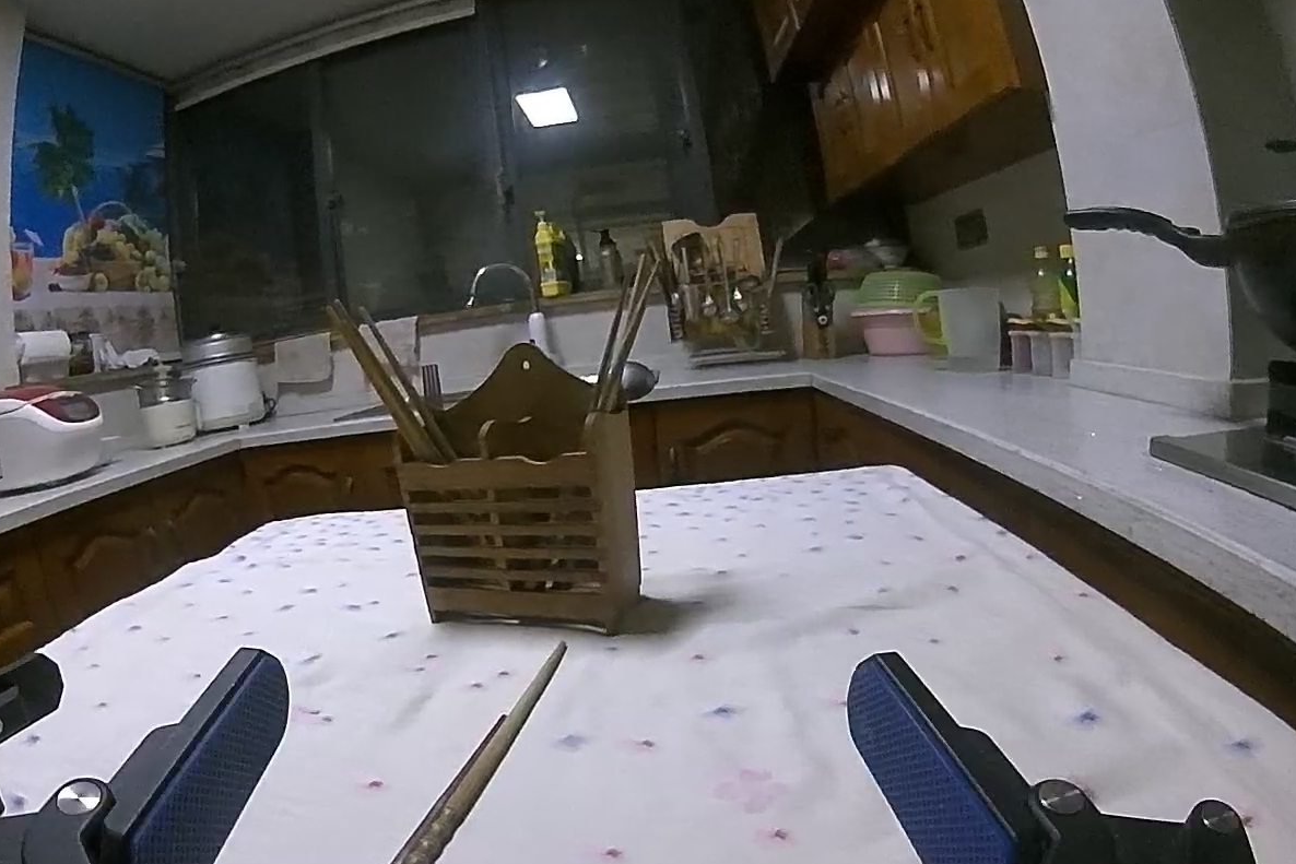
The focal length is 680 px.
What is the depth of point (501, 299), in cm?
202.9
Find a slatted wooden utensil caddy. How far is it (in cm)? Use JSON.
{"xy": [528, 530], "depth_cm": 42.3}
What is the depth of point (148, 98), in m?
2.006
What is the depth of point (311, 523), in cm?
79.2
